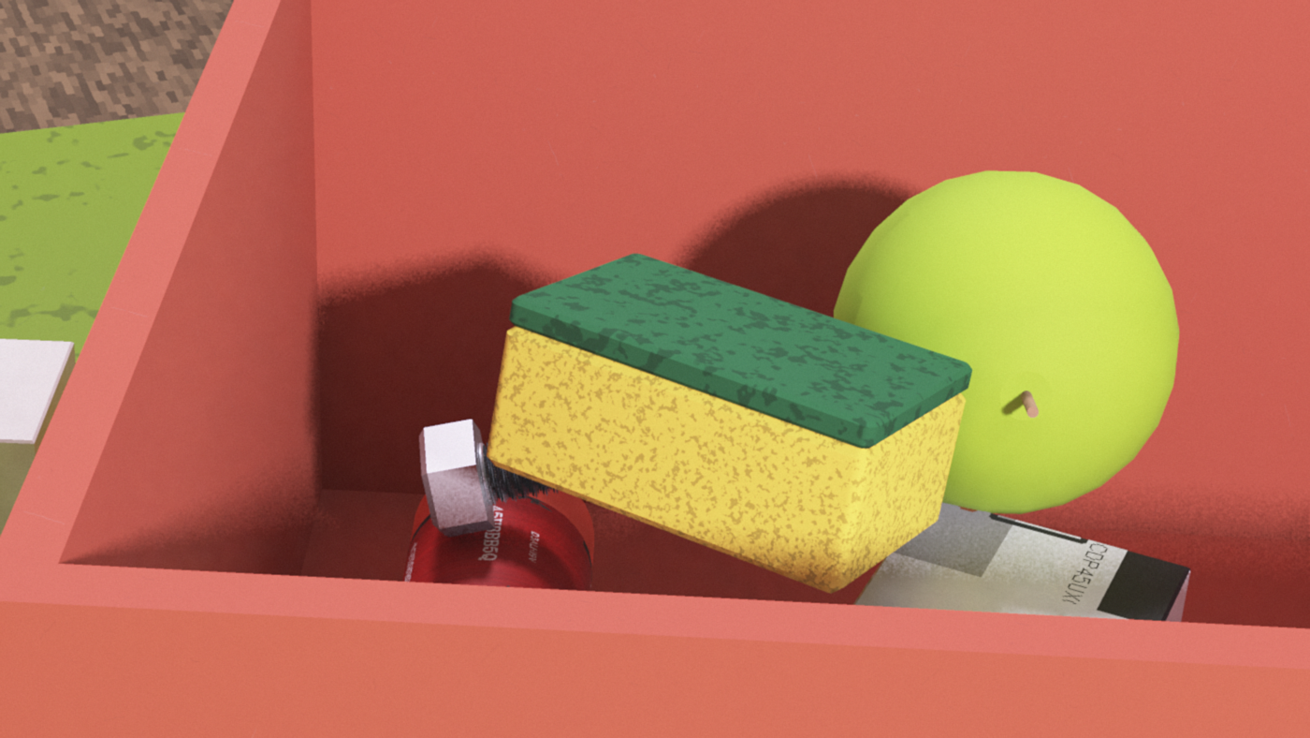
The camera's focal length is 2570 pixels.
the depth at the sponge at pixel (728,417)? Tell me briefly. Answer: I'd estimate 522 mm.
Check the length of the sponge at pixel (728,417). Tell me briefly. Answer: It's 100 mm long.
